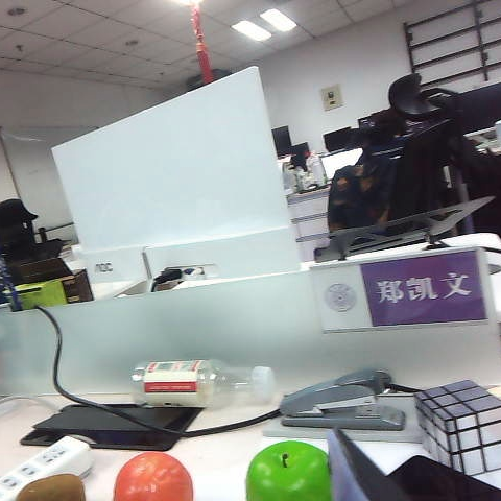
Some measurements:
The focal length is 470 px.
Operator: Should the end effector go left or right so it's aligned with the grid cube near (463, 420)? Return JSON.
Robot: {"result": "right"}
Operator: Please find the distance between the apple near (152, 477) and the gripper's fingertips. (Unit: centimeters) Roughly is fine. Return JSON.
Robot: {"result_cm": 36}
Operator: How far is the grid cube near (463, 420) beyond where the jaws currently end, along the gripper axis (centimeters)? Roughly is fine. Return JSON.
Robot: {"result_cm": 21}
